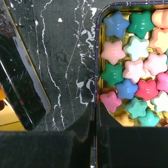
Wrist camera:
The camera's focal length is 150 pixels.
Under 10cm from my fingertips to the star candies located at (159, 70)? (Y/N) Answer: Y
